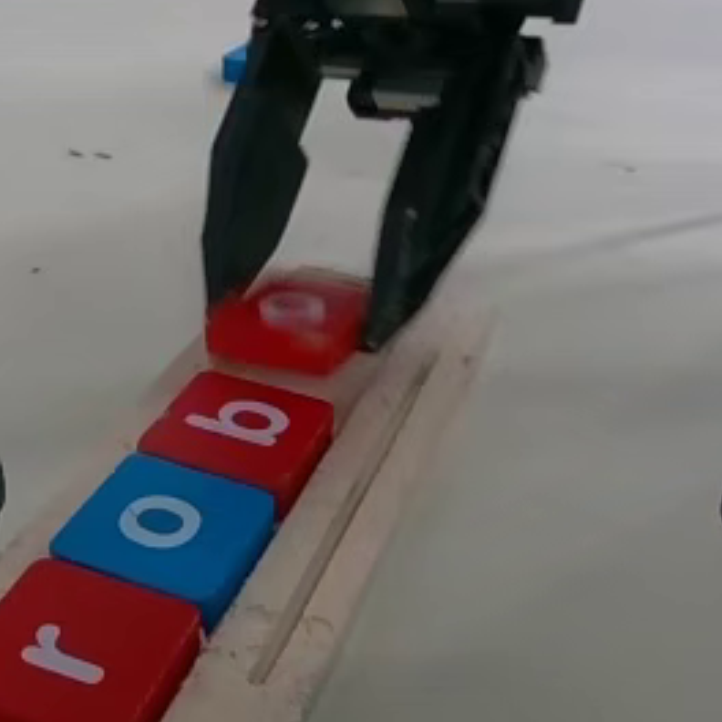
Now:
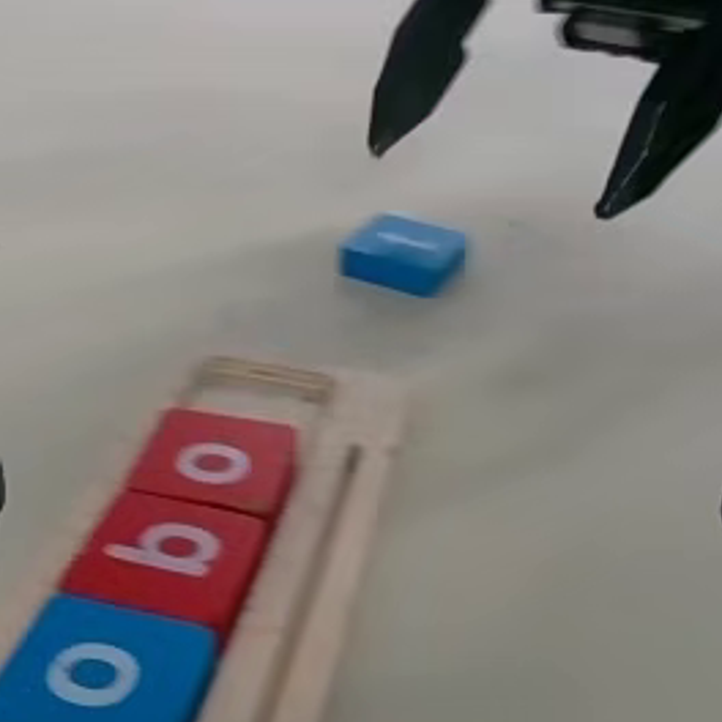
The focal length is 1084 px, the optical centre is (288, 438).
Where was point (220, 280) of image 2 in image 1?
[324, 200]
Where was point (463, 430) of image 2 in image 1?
[544, 350]
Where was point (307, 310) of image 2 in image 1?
hidden
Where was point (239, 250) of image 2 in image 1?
[346, 174]
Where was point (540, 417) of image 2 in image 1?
[623, 344]
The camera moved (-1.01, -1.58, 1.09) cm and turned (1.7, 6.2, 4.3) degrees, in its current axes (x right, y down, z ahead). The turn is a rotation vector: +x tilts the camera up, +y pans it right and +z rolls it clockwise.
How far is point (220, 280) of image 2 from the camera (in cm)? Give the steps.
Same point in image 1: (324, 200)
Lens distortion: small
With the camera's turn undone = (324, 200) rotated by (-1.7, -6.2, -4.3) degrees = (190, 235)
Disparity in y = 235 − 280 = -45 px
Pixels from centre = 235 − 438 = -203 px
Depth = (focal length × move down − pixels from centre × move ahead) / disparity = (1084 × (-1.58) − (-203) × 1.09) / (-45) = (-1712.72 − (-221.27)) / (-45) = -1491.45 / (-45) = 33.1 cm
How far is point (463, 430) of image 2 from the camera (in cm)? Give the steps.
Same point in image 1: (544, 350)
Lens distortion: small
With the camera's turn undone = (544, 350) rotated by (-1.7, -6.2, -4.3) degrees = (417, 369)
Disparity in y = 369 − 430 = -61 px
Pixels from centre = 369 − 438 = -69 px
Depth = (focal length × move down − pixels from centre × move ahead) / disparity = (1084 × (-1.58) − (-69) × 1.09) / (-61) = (-1712.72 − (-75.21)) / (-61) = -1637.51 / (-61) = 26.8 cm
